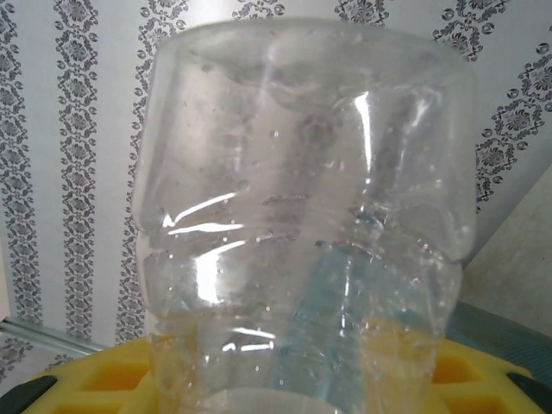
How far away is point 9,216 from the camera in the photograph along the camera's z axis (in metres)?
0.73

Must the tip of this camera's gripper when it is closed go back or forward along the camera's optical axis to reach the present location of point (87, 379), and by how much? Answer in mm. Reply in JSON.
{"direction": "back", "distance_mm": 30}

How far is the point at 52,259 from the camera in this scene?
778 mm

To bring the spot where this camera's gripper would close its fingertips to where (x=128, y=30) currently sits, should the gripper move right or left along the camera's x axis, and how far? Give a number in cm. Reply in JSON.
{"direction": "left", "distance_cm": 22.5}

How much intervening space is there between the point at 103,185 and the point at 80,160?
0.200 ft

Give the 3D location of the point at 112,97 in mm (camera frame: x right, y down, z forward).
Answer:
(-275, -191, 566)

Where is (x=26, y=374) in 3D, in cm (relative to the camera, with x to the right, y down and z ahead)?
(-62.5, 41.0, 84.0)

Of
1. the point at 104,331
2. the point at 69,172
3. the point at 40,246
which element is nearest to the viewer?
the point at 69,172

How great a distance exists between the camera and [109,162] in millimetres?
629

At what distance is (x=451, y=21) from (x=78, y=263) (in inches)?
33.18

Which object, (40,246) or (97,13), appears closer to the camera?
(97,13)

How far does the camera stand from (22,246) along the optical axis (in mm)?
771

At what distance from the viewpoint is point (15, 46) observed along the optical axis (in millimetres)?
547

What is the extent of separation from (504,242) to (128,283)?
2.466ft

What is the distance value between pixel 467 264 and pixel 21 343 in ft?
3.53

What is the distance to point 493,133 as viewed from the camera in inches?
19.64

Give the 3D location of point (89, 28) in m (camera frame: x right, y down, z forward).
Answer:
(-0.287, -0.279, 0.516)

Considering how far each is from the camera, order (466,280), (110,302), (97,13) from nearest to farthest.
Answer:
(97,13), (466,280), (110,302)

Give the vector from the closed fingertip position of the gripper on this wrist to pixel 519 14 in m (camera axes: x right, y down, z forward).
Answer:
(0.307, -0.283, 0.331)

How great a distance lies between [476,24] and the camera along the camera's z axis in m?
0.44

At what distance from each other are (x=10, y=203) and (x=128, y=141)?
33.8 centimetres

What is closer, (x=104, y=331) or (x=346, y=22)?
(x=346, y=22)

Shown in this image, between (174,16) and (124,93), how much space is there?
0.502ft

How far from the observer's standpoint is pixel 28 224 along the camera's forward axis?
737mm

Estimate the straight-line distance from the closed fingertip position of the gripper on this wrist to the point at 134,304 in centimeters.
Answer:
81.6

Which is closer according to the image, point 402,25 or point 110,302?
point 402,25

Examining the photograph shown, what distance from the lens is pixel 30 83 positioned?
1.887 feet
